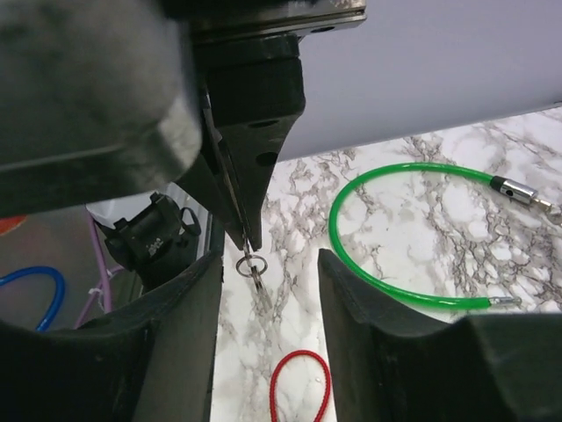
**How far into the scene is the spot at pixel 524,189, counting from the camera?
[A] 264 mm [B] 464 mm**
[B] 464 mm

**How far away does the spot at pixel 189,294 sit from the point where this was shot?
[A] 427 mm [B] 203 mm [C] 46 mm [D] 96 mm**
[D] 96 mm

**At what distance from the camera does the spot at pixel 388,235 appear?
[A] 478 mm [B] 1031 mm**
[A] 478 mm

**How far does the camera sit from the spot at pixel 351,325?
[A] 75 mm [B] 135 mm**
[A] 75 mm

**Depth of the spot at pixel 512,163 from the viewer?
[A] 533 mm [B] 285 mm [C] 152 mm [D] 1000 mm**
[A] 533 mm

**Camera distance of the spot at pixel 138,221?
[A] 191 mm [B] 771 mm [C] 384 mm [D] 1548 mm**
[C] 384 mm

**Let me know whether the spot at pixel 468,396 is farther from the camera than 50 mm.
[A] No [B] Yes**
[A] No

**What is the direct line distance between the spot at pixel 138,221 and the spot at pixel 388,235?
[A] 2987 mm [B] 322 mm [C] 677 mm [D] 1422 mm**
[B] 322 mm

